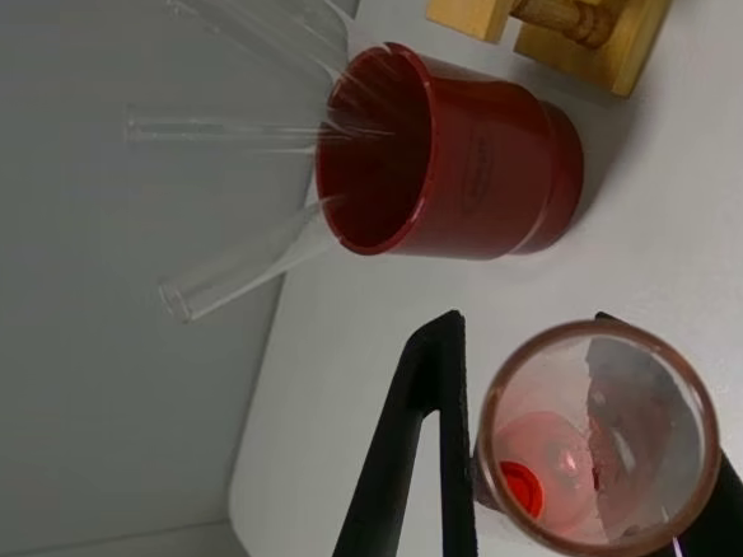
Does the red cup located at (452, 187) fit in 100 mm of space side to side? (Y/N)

Y

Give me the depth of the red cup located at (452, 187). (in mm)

approx. 305 mm

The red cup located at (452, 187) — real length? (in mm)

approx. 113 mm

